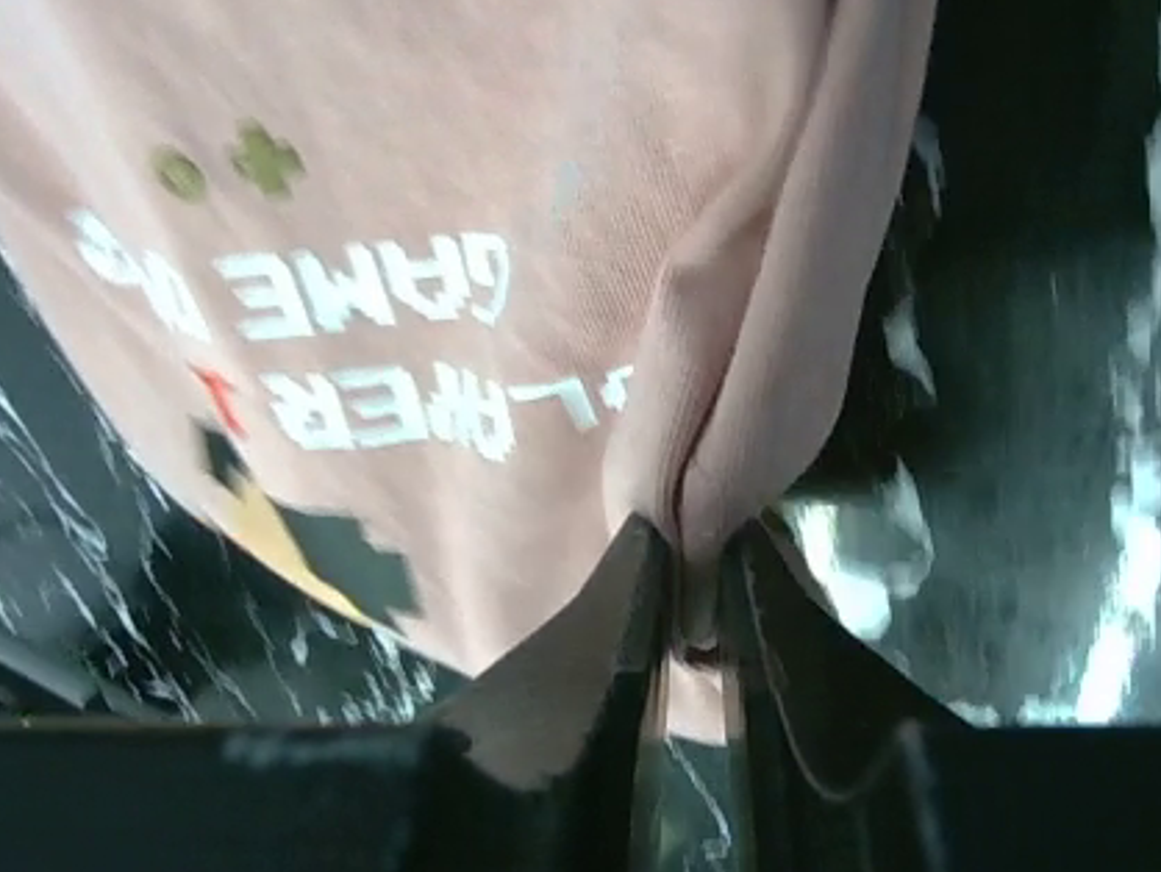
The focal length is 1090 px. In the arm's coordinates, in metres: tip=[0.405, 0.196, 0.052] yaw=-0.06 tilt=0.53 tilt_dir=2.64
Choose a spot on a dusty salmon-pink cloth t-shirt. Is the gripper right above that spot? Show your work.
Dusty salmon-pink cloth t-shirt: pixel (420, 90)
Where the gripper would land: (692, 536)
Gap right in the picture: about -0.061 m
Gap up in the picture: about 0.042 m
Picture right, in the arm's axes = (cos(yaw), sin(yaw)) = (cos(-0.06), sin(-0.06)) = (0.998, -0.060)
Picture up, in the arm's axes = (-sin(yaw), cos(yaw)) = (0.060, 0.998)
Move = gap right * picture right + gap up * picture up = -0.061 * (0.998, -0.060) + 0.042 * (0.060, 0.998) = (-0.058, 0.046) m
New position = tip + move = (0.405, 0.196) + (-0.058, 0.046) = (0.347, 0.242) m
Distance to move = sqrt((-0.058)^2 + 0.046^2) = 0.074 m
Lined up (within 0.02 m)? 0.074 >= 0.02, so no
